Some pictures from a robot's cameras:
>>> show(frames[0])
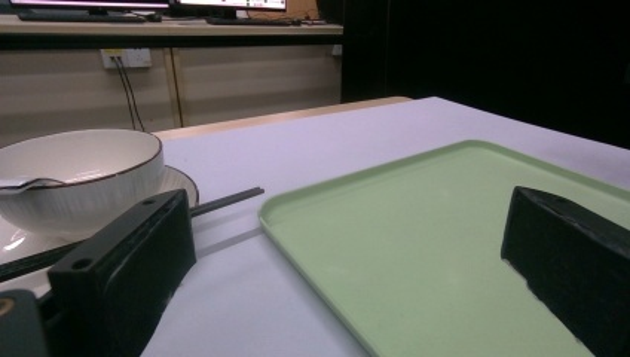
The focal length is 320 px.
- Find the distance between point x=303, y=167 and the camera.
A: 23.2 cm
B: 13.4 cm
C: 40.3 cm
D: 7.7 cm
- C
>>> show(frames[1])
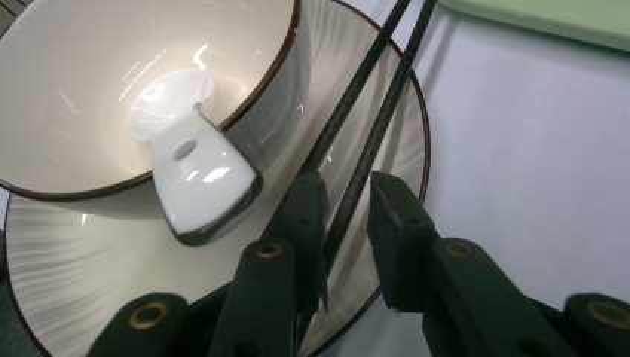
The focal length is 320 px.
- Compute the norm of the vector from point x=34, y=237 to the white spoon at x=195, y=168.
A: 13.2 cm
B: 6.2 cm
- A
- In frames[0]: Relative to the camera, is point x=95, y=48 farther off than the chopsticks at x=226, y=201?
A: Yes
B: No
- A
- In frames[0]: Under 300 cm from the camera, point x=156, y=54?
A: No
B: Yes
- B
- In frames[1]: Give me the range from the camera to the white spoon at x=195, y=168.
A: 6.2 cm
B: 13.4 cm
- A
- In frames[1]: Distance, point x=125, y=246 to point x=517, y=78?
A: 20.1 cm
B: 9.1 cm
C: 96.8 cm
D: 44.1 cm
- A
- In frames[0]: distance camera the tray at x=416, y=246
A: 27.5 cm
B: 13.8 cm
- A
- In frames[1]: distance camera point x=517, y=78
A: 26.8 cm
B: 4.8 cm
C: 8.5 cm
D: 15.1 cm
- D
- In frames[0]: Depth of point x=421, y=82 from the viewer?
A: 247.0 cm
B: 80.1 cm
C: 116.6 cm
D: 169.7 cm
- C
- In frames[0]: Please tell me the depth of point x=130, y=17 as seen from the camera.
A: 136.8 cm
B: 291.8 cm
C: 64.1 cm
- A
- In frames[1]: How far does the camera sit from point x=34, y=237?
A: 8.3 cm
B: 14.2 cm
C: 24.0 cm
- B
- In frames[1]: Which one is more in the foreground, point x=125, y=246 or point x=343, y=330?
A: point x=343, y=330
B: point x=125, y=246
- A
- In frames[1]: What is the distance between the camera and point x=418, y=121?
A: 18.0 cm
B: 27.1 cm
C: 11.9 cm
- C
